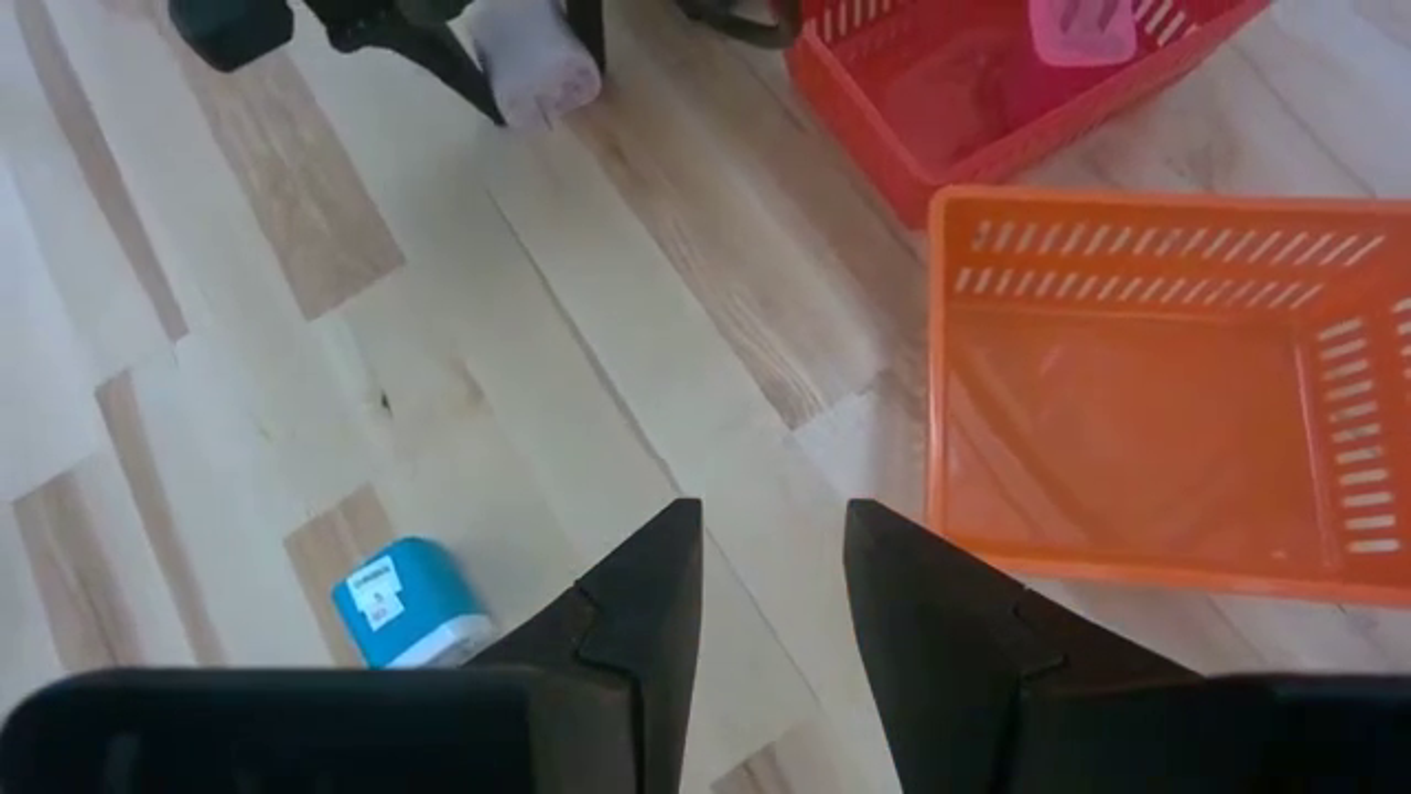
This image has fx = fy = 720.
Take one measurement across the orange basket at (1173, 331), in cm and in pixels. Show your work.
Real size: about 11.3 cm
Opposite edges: (1164, 583), (1178, 198)
Size in the image = sqrt((1178 - 1164)^2 + (583 - 198)^2) = 385 px
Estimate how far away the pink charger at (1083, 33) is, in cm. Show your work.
Real size: about 3.4 cm
Opposite edges: (1032, 33), (1136, 33)
Size in the image = 1136 - 1032 = 104 px
Depth = focal length * real size / size in the image = 720 * 3.4 / 104 = 23.5 cm
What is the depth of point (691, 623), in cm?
8.8
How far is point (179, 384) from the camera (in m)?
0.287
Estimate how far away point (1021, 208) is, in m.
0.218
